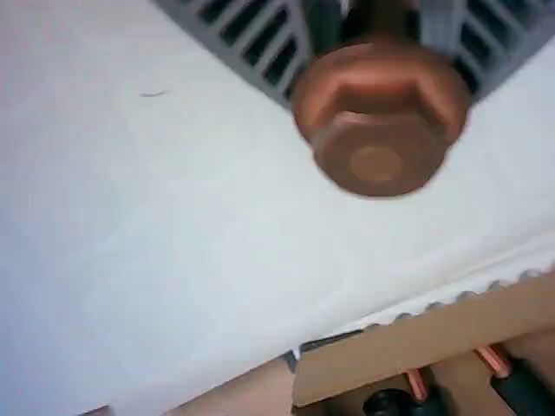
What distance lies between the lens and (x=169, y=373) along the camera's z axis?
0.306m

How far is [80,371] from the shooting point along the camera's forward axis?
302 mm

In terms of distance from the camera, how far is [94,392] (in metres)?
0.300

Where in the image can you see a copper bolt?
(377, 117)

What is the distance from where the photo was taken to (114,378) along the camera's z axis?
303 millimetres
